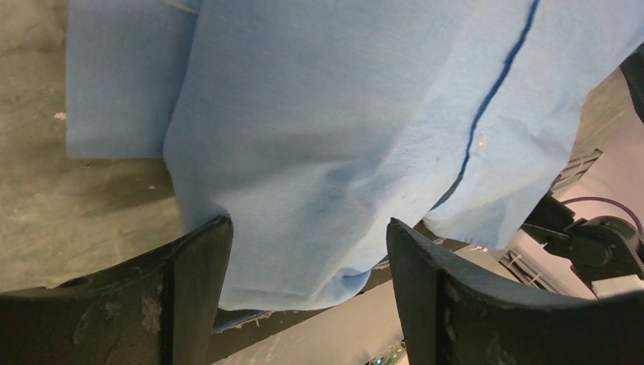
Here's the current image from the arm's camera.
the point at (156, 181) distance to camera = 14 cm.
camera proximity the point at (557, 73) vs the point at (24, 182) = The point at (24, 182).
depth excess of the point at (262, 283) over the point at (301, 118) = 5 cm.
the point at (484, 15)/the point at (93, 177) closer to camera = The point at (93, 177).
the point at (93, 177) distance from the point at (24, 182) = 2 cm.
